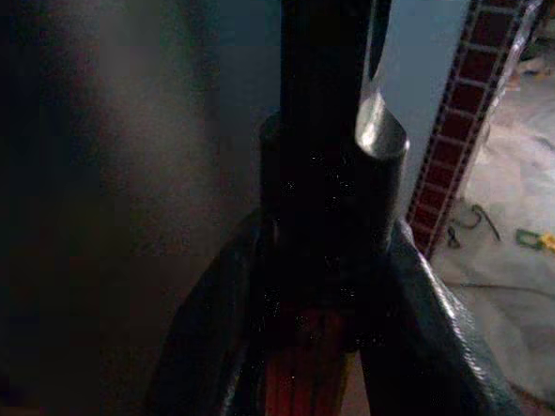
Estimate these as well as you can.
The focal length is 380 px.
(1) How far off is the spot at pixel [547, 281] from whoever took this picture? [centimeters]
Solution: ~100.9 centimeters.
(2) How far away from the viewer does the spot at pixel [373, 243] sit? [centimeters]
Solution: ~6.6 centimeters.
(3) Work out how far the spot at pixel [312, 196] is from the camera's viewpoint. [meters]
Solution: ~0.063 meters.
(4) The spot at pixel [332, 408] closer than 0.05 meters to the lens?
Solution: No.
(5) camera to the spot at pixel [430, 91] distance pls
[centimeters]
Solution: ~59.8 centimeters.
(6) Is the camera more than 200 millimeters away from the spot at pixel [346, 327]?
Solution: No.
